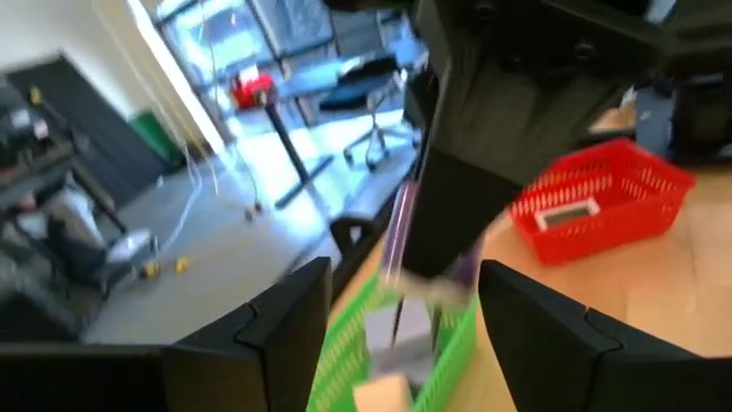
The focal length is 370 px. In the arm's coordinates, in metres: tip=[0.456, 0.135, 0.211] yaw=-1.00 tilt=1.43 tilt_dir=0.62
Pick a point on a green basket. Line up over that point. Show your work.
Green basket: at (394, 342)
Where the gripper would land: (404, 276)
Offset right in the picture ≈ -0.043 m
Offset up in the picture ≈ 0.120 m (measured parallel to the ground, though from here the point appears below the landing spot)
Picture right, in the arm's axes = (cos(yaw), sin(yaw)) = (cos(-1.00), sin(-1.00)) = (0.540, -0.841)
Picture up, in the arm's axes = (-sin(yaw), cos(yaw)) = (0.841, 0.540)
Move = offset right × picture right + offset up × picture up = -0.043 × (0.540, -0.841) + 0.120 × (0.841, 0.540) = (0.078, 0.101) m
New position = tip + move = (0.456, 0.135) + (0.078, 0.101) = (0.534, 0.236) m
Length of the move = √(0.078² + 0.101²) = 0.128 m
Lined up before moving (within 0.02 m)? 0.128 ≥ 0.02, so no
